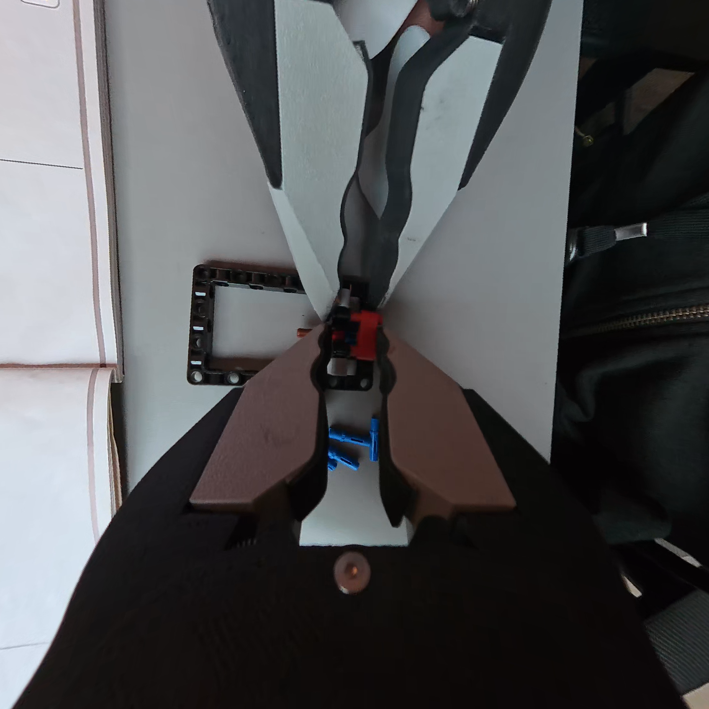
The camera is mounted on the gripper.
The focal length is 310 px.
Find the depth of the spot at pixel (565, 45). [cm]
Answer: 18.4 cm
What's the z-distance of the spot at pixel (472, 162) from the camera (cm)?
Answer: 11.2 cm
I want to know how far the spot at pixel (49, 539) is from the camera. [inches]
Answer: 5.4 in
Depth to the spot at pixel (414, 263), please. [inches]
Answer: 6.8 in
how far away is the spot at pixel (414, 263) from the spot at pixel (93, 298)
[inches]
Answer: 6.1 in
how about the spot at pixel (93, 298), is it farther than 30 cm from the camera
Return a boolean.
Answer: False
